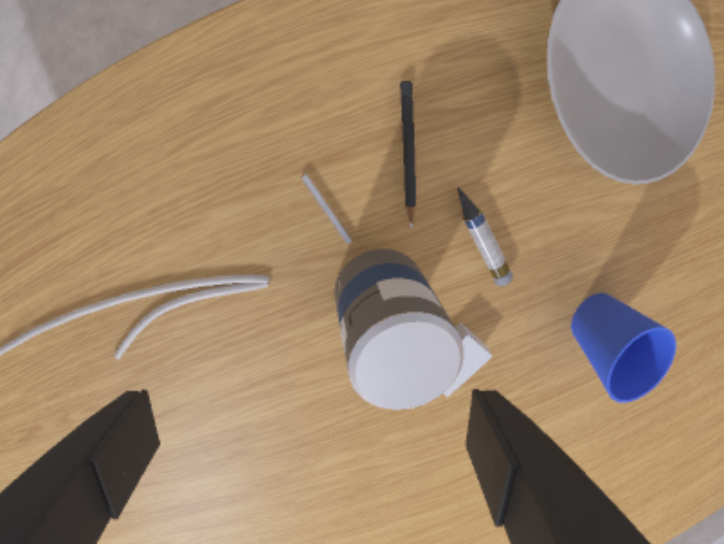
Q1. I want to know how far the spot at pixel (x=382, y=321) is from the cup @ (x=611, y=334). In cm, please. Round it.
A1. 22

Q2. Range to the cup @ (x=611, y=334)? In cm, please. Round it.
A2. 35

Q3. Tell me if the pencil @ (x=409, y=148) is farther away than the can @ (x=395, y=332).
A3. Yep.

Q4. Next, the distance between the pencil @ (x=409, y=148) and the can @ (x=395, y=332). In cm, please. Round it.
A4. 14

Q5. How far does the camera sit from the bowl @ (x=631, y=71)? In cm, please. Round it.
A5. 31

